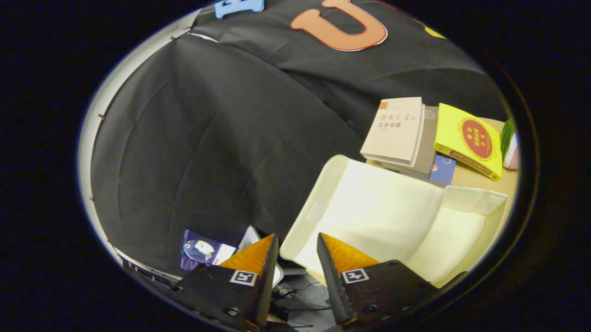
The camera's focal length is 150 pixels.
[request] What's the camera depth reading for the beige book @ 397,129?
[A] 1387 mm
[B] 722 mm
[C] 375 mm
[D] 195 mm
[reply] C
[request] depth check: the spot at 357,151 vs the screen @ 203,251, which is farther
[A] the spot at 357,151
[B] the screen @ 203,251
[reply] A
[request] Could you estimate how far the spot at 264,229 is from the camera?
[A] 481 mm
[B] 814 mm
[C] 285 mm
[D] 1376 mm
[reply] B
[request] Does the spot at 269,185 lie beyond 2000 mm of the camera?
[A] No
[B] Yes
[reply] A
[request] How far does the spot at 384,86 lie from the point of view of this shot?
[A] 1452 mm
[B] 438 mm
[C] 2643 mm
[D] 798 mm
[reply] B
